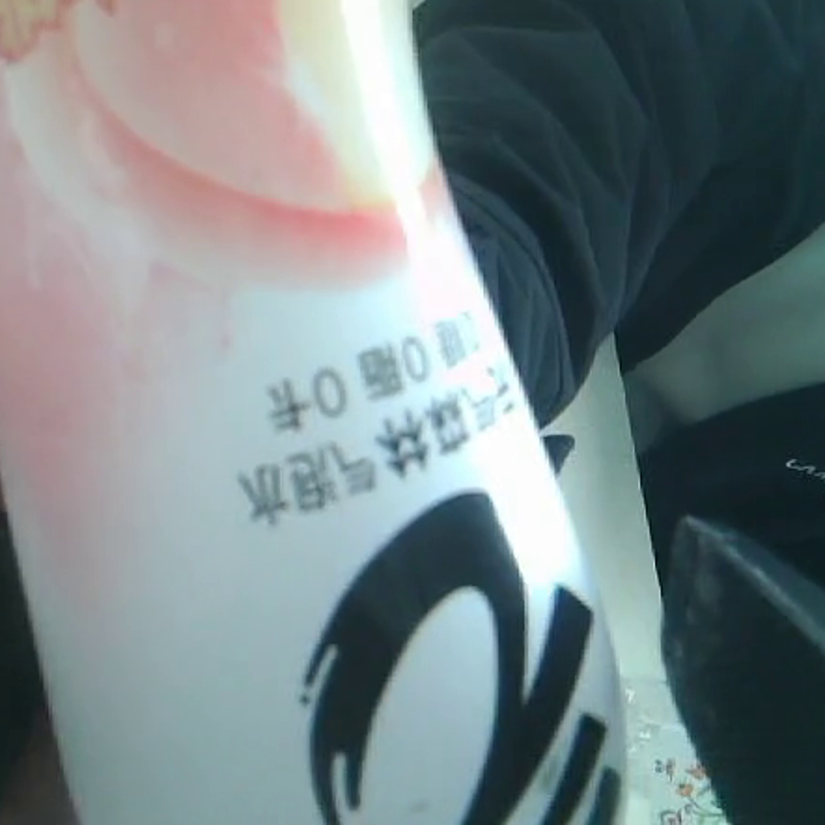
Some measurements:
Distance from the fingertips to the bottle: 44 mm.
